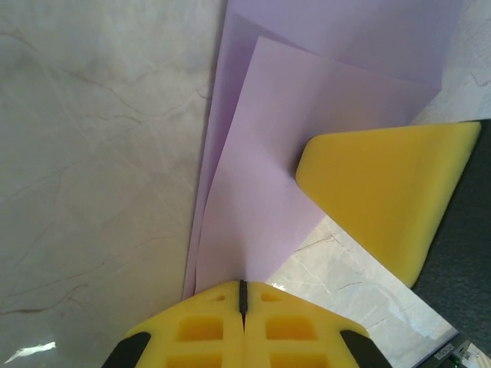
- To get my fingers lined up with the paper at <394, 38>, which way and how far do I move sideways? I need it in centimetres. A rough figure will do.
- Probably 5 cm right.
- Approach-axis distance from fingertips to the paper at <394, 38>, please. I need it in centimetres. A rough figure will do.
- Around 4 cm to go.
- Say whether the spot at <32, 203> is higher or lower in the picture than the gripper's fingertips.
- The spot at <32, 203> is higher in the picture.
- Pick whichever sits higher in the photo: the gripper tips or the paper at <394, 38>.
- The paper at <394, 38> is higher in the photo.
